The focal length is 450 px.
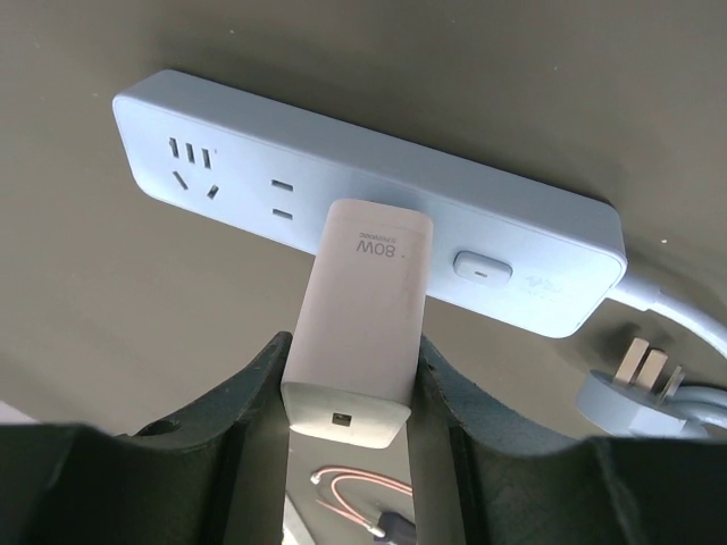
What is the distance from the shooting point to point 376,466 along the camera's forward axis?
0.372 metres

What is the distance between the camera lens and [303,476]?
0.469m

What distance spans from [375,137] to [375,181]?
0.021 meters

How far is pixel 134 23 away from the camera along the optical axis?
0.155 m

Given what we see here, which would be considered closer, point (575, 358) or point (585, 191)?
point (585, 191)

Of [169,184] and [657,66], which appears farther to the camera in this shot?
[169,184]

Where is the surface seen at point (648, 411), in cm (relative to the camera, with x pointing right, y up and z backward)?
(10.3, -4.9, -15.9)

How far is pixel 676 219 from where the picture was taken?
5.45 inches

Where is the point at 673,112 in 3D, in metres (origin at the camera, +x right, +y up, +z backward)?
(0.083, 0.044, -0.118)

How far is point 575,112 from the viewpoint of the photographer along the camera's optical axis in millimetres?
127

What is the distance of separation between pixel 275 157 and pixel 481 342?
13.0 cm

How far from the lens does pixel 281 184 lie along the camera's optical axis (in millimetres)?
149

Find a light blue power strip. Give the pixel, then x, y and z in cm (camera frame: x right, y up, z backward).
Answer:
(518,248), at (4.7, 0.9, -13.4)

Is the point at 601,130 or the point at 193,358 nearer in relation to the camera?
the point at 601,130

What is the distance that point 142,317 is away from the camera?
32.4 cm

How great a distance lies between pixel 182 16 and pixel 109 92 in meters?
0.057

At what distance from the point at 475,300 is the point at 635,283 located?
51 millimetres

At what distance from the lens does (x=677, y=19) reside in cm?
10.5
